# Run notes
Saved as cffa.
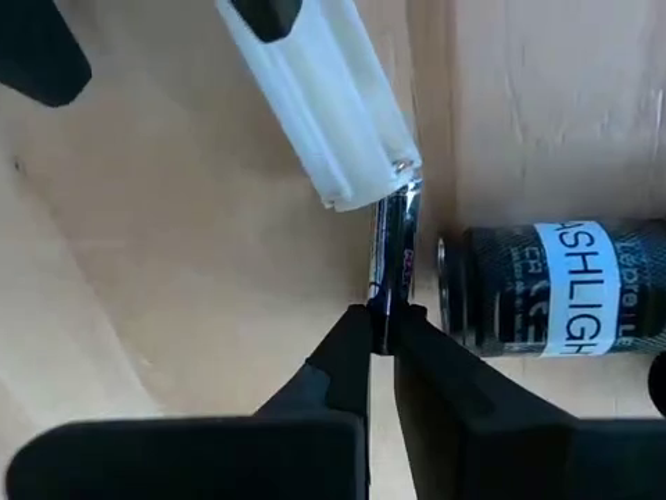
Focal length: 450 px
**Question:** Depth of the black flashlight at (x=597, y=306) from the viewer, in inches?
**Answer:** 3.2 in

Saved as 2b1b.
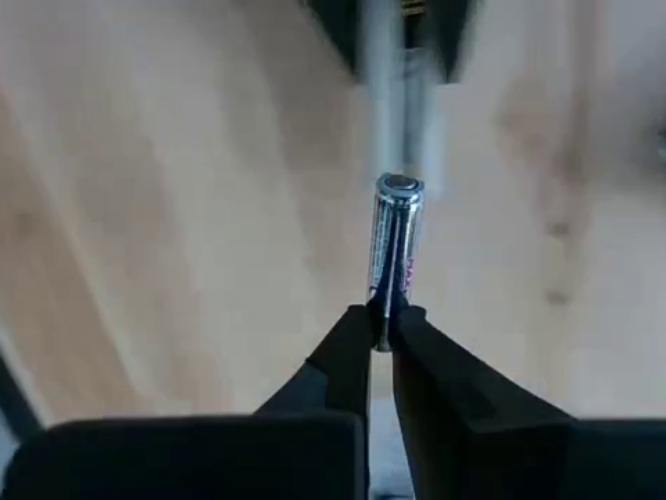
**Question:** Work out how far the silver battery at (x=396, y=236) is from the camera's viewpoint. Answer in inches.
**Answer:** 3.9 in

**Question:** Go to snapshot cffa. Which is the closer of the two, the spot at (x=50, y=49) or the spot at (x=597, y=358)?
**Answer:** The spot at (x=50, y=49)

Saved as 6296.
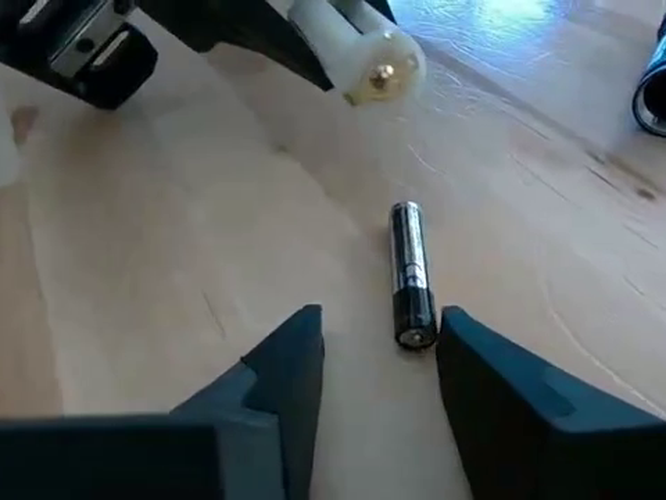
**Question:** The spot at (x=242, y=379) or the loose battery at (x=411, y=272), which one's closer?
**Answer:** The spot at (x=242, y=379)

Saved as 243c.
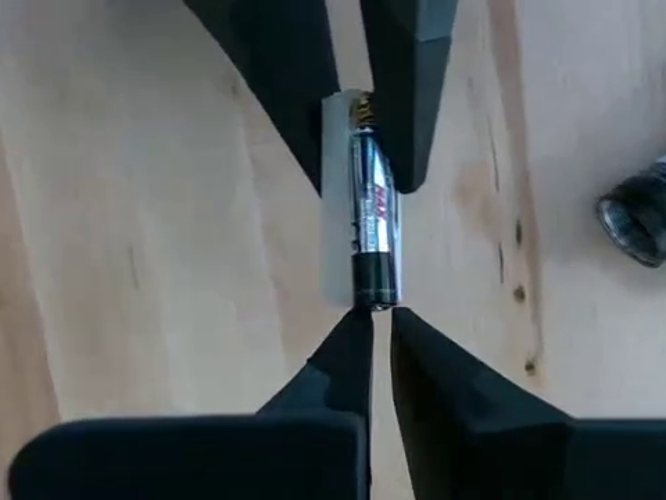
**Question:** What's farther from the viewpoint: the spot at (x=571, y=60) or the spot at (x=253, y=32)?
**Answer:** The spot at (x=571, y=60)

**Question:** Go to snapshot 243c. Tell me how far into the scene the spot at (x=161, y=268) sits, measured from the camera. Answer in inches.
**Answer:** 6.3 in

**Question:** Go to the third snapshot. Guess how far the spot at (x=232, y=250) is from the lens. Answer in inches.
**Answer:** 4.8 in

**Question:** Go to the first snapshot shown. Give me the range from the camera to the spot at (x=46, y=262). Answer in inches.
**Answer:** 4.6 in

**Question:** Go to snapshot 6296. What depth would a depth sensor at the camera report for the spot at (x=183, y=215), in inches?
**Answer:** 5.1 in

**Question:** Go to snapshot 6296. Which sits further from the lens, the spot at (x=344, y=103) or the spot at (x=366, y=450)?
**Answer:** The spot at (x=344, y=103)

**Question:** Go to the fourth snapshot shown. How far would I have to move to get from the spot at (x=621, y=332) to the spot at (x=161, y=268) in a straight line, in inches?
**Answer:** 6.4 in

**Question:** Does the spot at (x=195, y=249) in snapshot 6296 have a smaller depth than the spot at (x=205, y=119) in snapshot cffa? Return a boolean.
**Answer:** False

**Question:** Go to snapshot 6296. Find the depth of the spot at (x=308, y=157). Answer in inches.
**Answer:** 5.8 in

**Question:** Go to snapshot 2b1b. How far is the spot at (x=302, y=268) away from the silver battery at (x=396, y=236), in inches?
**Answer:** 2.8 in

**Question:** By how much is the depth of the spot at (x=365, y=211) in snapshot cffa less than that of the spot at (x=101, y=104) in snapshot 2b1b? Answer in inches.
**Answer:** 1.8 in

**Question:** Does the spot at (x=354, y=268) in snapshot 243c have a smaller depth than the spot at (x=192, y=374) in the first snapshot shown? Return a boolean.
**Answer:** True

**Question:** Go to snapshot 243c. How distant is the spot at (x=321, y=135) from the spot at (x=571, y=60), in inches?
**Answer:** 3.8 in

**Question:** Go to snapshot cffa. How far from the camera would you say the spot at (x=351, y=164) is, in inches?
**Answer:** 3.4 in

